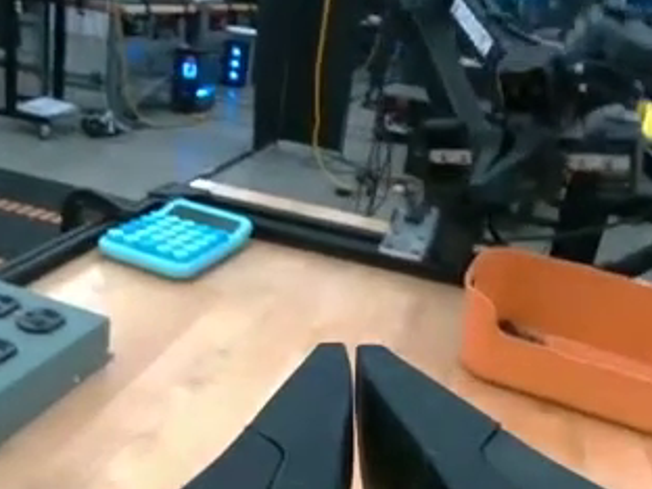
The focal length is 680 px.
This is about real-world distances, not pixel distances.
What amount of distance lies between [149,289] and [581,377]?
1.276 ft

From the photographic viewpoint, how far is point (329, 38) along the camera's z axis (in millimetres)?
4641

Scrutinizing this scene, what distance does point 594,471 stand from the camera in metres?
0.479

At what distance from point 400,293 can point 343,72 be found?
417.2cm

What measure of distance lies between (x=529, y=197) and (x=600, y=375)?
148 millimetres

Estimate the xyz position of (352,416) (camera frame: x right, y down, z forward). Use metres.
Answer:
(0.004, 0.024, 0.094)

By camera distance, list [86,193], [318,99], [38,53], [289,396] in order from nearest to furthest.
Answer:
[289,396]
[86,193]
[318,99]
[38,53]

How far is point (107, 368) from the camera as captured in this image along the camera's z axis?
1.664ft

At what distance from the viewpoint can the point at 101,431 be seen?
0.437m

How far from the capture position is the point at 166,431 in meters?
0.448

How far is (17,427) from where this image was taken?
0.419 metres

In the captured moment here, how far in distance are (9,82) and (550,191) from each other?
5111 mm

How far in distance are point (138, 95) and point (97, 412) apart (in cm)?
532.5

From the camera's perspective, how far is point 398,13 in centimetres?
81.8

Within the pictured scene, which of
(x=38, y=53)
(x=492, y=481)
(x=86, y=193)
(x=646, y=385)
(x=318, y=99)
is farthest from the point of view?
(x=38, y=53)

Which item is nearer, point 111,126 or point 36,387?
point 36,387

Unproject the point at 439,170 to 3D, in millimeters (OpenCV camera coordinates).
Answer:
(105, -68, 636)

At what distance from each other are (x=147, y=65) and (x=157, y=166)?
1.461 m

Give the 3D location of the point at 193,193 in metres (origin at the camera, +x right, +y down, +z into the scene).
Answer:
(-0.173, -0.066, 0.875)

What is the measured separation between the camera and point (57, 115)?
4.681 metres

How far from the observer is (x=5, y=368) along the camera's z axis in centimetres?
41.4

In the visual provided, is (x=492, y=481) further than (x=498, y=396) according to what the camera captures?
No

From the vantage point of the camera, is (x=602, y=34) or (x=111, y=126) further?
(x=111, y=126)
